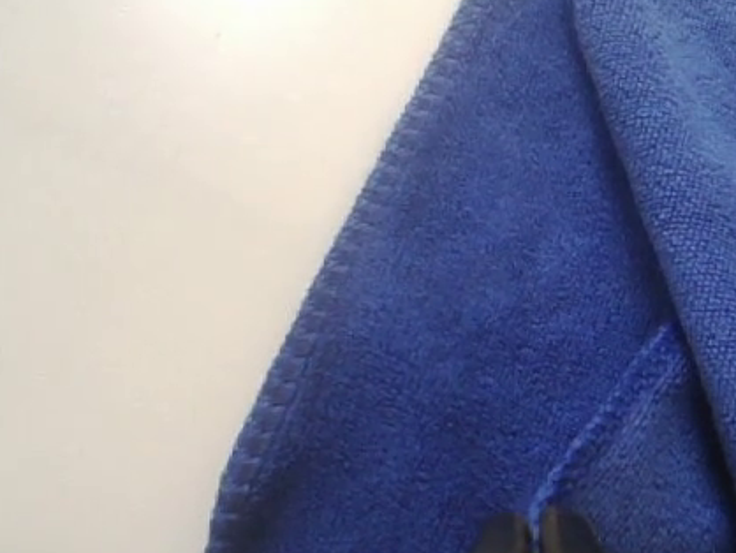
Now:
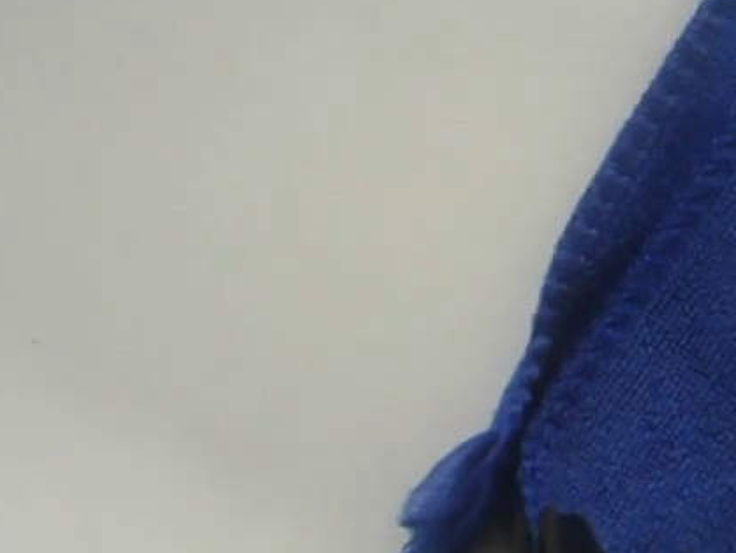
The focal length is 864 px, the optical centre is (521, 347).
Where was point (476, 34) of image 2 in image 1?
[122, 325]
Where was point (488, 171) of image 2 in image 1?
[145, 450]
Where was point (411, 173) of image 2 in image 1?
[62, 464]
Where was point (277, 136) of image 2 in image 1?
out of view
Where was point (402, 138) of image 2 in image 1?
[51, 431]
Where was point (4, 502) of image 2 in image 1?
out of view
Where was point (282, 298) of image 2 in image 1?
out of view
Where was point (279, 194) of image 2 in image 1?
out of view
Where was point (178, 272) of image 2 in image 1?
out of view
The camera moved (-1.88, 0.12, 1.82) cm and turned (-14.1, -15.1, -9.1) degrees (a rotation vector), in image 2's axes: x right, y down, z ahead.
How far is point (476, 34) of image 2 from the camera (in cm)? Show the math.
Same point in image 1: (122, 325)
Lens distortion: small
Corrected for the turn = (122, 325) rotated by (14.1, 15.1, 9.1) degrees = (387, 73)
Parallax in x = 387 - 476 = -89 px
Pixels from centre = 387 - 521 = -134 px
Depth = (focal length * move right - pixels from centre * move ahead) / parallax = (864 * (-1.88) - (-134) * 1.82) / (-89) = (-1624.32 - (-243.88)) / (-89) = -1380.44 / (-89) = 15.5 cm
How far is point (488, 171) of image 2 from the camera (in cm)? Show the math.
Same point in image 1: (145, 450)
Lens distortion: small
Corrected for the turn = (145, 450) rotated by (14.1, 15.1, 9.1) degrees = (397, 197)
Parallax in x = 397 - 488 = -91 px
Pixels from centre = 397 - 521 = -124 px
Depth = (focal length * move right - pixels from centre * move ahead) / parallax = (864 * (-1.88) - (-124) * 1.82) / (-91) = (-1624.32 - (-225.68)) / (-91) = -1398.64 / (-91) = 15.4 cm
